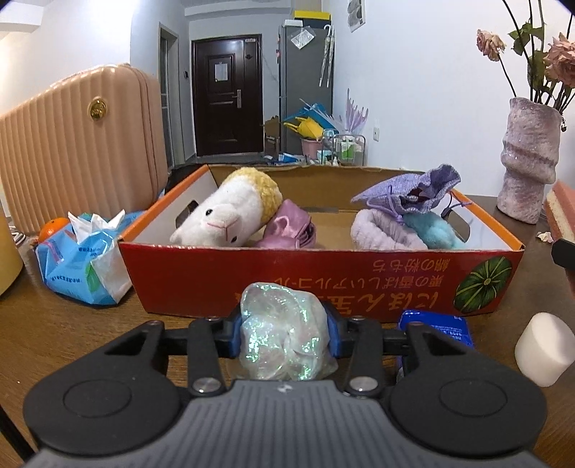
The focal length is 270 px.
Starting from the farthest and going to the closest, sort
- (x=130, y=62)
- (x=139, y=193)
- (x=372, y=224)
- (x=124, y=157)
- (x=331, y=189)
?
(x=130, y=62)
(x=331, y=189)
(x=139, y=193)
(x=124, y=157)
(x=372, y=224)

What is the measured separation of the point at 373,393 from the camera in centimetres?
5.6

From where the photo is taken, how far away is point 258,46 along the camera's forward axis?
3.488 metres

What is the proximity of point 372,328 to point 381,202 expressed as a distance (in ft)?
0.527

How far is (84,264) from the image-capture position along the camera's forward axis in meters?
0.199

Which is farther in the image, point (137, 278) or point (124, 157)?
point (124, 157)

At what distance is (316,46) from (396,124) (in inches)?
65.25

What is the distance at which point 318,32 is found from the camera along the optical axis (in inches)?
85.14

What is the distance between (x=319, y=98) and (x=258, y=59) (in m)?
1.938

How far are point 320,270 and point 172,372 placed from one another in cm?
12.3

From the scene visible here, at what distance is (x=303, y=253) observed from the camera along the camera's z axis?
0.163m

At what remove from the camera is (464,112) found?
0.754m

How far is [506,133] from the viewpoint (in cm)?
37.8

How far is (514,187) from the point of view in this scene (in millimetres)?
377

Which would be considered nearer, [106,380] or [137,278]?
[106,380]

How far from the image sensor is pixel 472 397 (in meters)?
0.045

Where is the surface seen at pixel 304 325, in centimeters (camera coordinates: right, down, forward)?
(0.8, 3.7, 11.2)

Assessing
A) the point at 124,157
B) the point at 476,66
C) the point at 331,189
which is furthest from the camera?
the point at 476,66

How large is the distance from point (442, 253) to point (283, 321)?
0.119 m

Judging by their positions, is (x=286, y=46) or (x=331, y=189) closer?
(x=331, y=189)

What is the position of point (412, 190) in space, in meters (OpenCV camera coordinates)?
(0.105, -0.042, 0.203)

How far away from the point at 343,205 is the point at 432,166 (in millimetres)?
908

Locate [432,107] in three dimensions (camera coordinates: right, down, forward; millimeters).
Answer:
(646, -584, 953)
